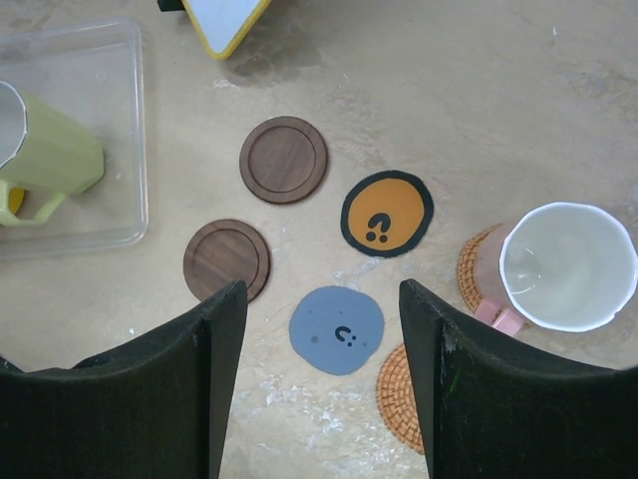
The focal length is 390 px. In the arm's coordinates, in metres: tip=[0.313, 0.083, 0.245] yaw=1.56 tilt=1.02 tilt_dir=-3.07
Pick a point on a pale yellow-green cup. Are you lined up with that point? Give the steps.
Pale yellow-green cup: at (50, 154)
Where the gripper would land if lowered vertically: (354, 291)
Gap right in the image ≈ -0.258 m
Gap up in the image ≈ 0.117 m
Image right, in the arm's axes = (cos(yaw), sin(yaw)) = (cos(1.56), sin(1.56)) = (0.011, 1.000)
Image up, in the arm's axes = (-sin(yaw), cos(yaw)) = (-1.000, 0.011)
Move = gap right * image right + gap up * image up = -0.258 * (0.011, 1.000) + 0.117 * (-1.000, 0.011) = (-0.120, -0.257) m
New position = tip + move = (0.313, 0.083) + (-0.120, -0.257) = (0.193, -0.174) m
Length of the move = sqrt((-0.120)^2 + (-0.257)^2) = 0.284 m
Lined up (within 0.02 m)? 0.284 >= 0.02, so no
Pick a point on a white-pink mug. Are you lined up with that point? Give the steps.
White-pink mug: at (556, 268)
Where the gripper would land if lowered vertically: (354, 291)
Gap right in the image ≈ 0.168 m
Gap up in the image ≈ 0.017 m
Image right, in the arm's axes = (cos(yaw), sin(yaw)) = (cos(1.56), sin(1.56)) = (0.011, 1.000)
Image up, in the arm's axes = (-sin(yaw), cos(yaw)) = (-1.000, 0.011)
Move = gap right * image right + gap up * image up = 0.168 * (0.011, 1.000) + 0.017 * (-1.000, 0.011) = (-0.015, 0.168) m
New position = tip + move = (0.313, 0.083) + (-0.015, 0.168) = (0.298, 0.251) m
Length of the move = sqrt((-0.015)^2 + 0.168^2) = 0.169 m
Lined up (within 0.02 m)? 0.169 >= 0.02, so no
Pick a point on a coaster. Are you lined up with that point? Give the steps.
Coaster: at (284, 152)
Where the gripper would land if lowered vertically: (354, 291)
Gap right in the image ≈ -0.068 m
Gap up in the image ≈ 0.138 m
Image right, in the arm's axes = (cos(yaw), sin(yaw)) = (cos(1.56), sin(1.56)) = (0.011, 1.000)
Image up, in the arm's axes = (-sin(yaw), cos(yaw)) = (-1.000, 0.011)
Move = gap right * image right + gap up * image up = -0.068 * (0.011, 1.000) + 0.138 * (-1.000, 0.011) = (-0.139, -0.066) m
New position = tip + move = (0.313, 0.083) + (-0.139, -0.066) = (0.174, 0.017) m
Length of the move = sqrt((-0.139)^2 + (-0.066)^2) = 0.154 m
Lined up (within 0.02 m)? 0.154 >= 0.02, so no
